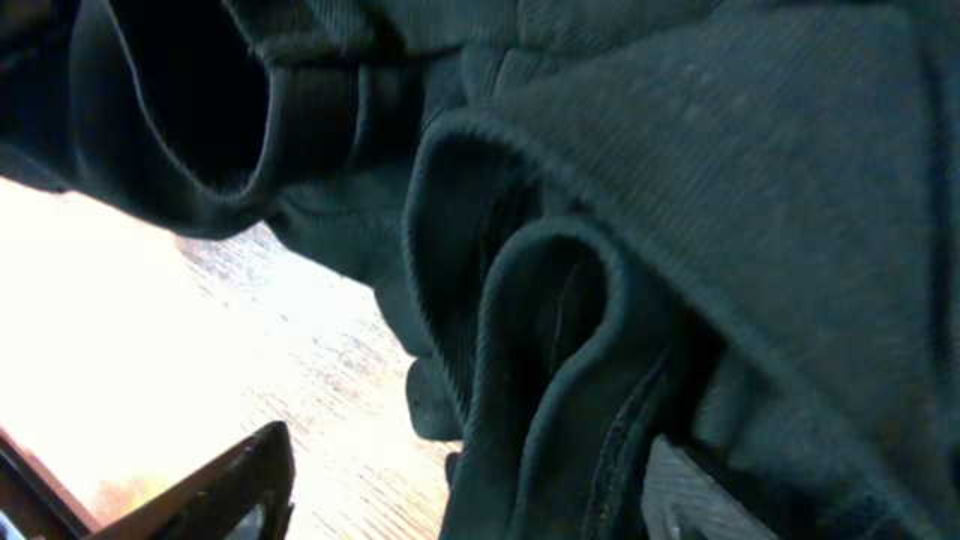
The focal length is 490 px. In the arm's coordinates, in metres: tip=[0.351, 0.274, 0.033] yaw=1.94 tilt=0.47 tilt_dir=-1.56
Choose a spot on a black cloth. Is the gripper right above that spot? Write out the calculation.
Black cloth: pixel (627, 186)
Where the gripper would land: (474, 447)
Offset right in the picture ≈ 0.027 m
Offset up in the picture ≈ 0.054 m
Picture right, in the arm's axes = (cos(yaw), sin(yaw)) = (cos(1.94), sin(1.94)) = (-0.361, 0.933)
Picture up, in the arm's axes = (-sin(yaw), cos(yaw)) = (-0.933, -0.361)
Move = offset right * picture right + offset up * picture up = 0.027 * (-0.361, 0.933) + 0.054 * (-0.933, -0.361) = (-0.060, 0.006) m
Target = tip + move = (0.351, 0.274) + (-0.060, 0.006) = (0.291, 0.280) m
Distance to move = sqrt((-0.060)^2 + 0.006^2) = 0.060 m
Lined up (within 0.02 m)? 0.060 >= 0.02, so no
